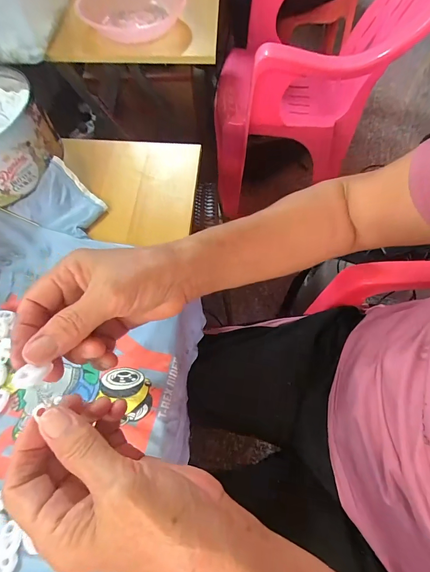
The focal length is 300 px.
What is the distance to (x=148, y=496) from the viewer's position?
15.0cm

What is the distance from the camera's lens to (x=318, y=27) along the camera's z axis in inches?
45.99

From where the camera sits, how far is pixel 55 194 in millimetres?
378

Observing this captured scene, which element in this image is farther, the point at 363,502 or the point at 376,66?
the point at 376,66

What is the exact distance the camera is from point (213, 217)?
0.71m

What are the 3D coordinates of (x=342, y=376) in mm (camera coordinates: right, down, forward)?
(148, 106, 345)

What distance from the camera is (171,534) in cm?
14.5

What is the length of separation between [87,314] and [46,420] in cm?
6.6

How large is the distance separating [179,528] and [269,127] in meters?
0.85

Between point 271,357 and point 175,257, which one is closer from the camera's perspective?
point 175,257

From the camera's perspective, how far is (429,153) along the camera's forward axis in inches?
9.78

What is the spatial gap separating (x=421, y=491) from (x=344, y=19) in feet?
4.69

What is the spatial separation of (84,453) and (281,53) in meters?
0.74

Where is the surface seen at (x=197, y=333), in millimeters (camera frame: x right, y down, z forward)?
(-23, 65, 405)

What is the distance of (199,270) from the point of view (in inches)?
9.38

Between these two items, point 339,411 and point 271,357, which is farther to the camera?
point 271,357

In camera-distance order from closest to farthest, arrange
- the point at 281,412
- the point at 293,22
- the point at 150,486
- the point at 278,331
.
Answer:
1. the point at 150,486
2. the point at 281,412
3. the point at 278,331
4. the point at 293,22

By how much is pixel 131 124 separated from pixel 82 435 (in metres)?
1.28

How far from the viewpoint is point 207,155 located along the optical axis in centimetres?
136.6

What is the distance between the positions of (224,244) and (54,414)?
17.1cm

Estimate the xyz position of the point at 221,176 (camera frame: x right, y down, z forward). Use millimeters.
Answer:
(21, -360, 1010)

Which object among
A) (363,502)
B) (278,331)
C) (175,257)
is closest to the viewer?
(175,257)

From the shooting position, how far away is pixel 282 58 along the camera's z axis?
0.61 metres
